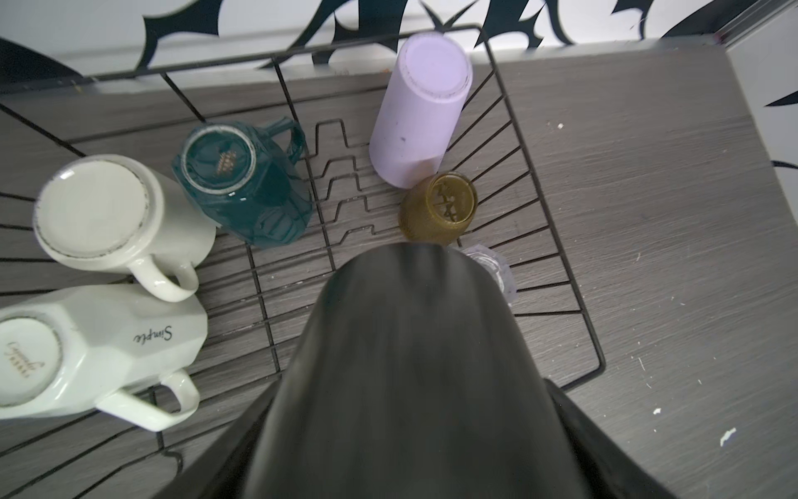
> Does the lilac tumbler measure more than 5.7 inches in width?
no
> The lilac tumbler doesn't move. Which direction in the frame, up or down, does the white mug at x=117, y=219 have to travel to reach it?
up
> Which way along the image's horizontal axis does the lilac tumbler need to go to meet the white mug at x=117, y=219? Reply with left or right.
left
> Toward the teal mug at x=234, y=170, how far does the white mug at x=117, y=219 need to go in each camera direction: left/right, up/down, forward/back?
right by 3.4 inches, up by 1.2 inches, back by 0.3 inches
